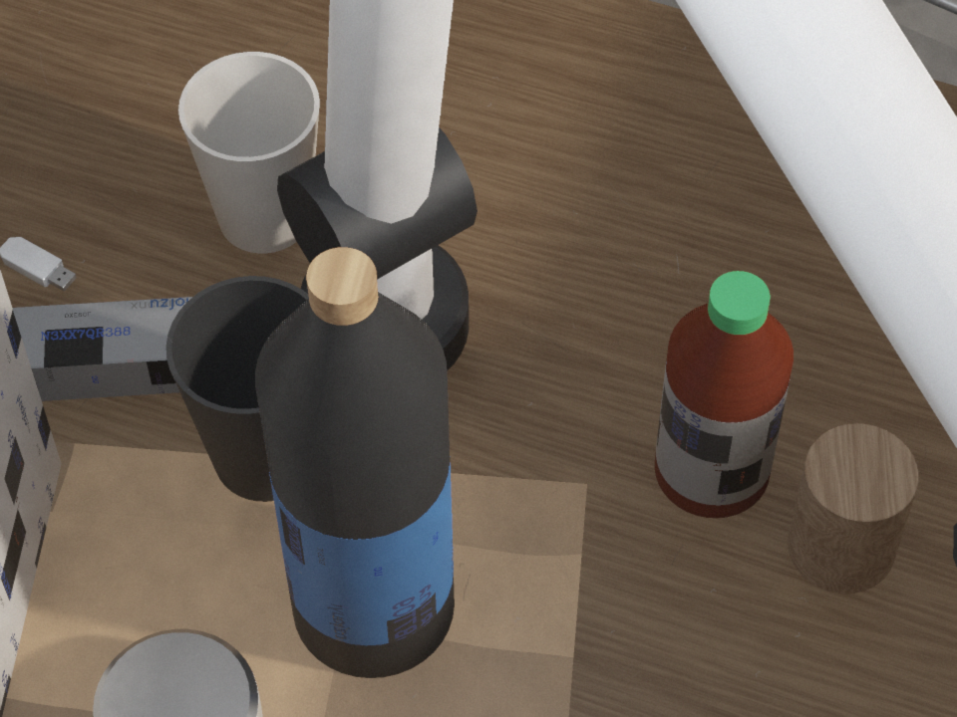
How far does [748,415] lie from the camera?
1.177 meters

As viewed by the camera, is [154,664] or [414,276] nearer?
[154,664]

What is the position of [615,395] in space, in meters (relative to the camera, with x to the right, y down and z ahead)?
(0.079, 0.022, 1.311)

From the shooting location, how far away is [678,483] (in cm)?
125.1

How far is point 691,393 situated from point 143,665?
316mm

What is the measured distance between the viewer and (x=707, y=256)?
1.364 metres

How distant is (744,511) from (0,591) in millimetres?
407

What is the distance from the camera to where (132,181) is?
139.7 centimetres

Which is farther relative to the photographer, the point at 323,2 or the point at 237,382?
the point at 323,2

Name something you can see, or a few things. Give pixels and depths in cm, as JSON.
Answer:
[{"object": "plug", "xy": [36, 263], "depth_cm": 135.3}, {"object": "cup", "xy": [250, 124], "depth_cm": 135.6}]

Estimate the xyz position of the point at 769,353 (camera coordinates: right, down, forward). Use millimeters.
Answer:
(148, -3, 1161)

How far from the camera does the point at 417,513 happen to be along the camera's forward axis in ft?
3.558

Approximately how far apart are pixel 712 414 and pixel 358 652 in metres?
0.222

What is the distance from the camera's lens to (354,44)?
3.469 feet

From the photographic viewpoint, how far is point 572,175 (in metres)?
1.398

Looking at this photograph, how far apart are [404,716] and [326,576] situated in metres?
0.119

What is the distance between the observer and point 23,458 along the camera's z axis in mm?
1202

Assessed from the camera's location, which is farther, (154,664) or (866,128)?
(154,664)
